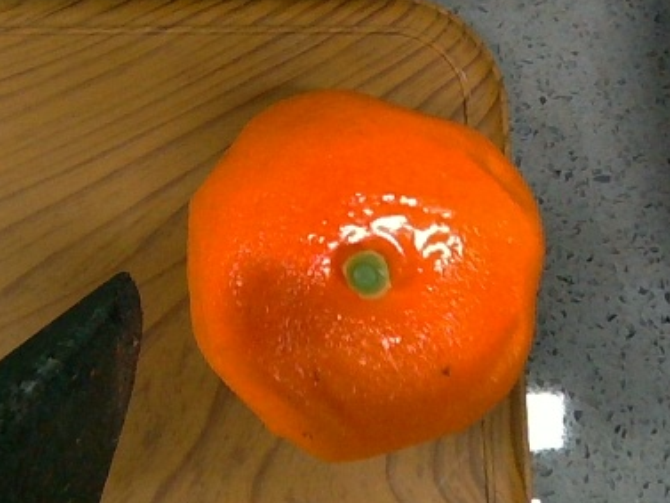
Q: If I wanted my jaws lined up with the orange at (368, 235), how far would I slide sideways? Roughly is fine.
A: left: 1 centimeter
